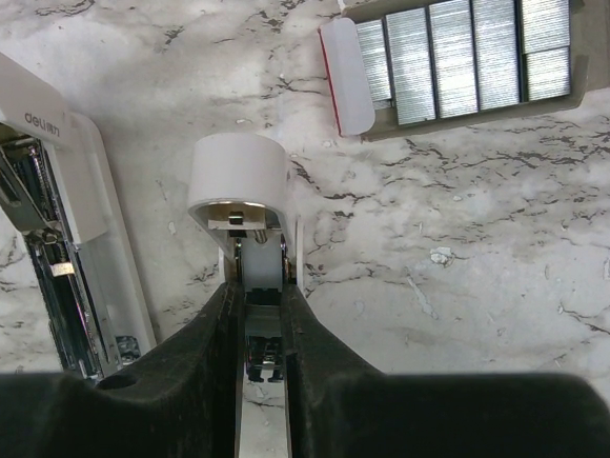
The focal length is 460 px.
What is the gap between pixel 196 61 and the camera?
0.154 meters

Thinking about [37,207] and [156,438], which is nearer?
[156,438]

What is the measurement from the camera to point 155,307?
0.578 feet

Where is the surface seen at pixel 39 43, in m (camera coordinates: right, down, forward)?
(-0.093, -0.065, 0.154)

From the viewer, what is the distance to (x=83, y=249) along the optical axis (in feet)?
0.478

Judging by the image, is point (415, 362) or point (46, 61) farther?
point (415, 362)

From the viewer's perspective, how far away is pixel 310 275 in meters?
0.171

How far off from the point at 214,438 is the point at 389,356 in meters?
0.111

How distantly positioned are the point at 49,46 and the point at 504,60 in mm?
152

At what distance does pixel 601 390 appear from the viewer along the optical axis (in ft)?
0.585

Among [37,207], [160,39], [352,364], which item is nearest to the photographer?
[352,364]

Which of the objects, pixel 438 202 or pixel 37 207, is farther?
pixel 438 202

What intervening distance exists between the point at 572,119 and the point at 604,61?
22mm

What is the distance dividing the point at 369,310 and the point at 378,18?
0.332 ft

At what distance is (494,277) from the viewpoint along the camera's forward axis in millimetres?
169

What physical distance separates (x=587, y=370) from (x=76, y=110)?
213 mm

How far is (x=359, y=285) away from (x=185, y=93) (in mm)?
93

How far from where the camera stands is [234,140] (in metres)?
0.093

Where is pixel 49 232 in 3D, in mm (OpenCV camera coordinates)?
(-81, 1, 140)

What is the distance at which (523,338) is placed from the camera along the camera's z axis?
17.4 cm

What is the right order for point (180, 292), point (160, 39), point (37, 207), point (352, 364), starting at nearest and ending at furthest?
point (352, 364) < point (37, 207) < point (160, 39) < point (180, 292)

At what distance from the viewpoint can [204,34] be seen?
0.500 feet

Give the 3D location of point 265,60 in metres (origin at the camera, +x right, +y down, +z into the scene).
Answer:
(-0.013, -0.057, 0.154)
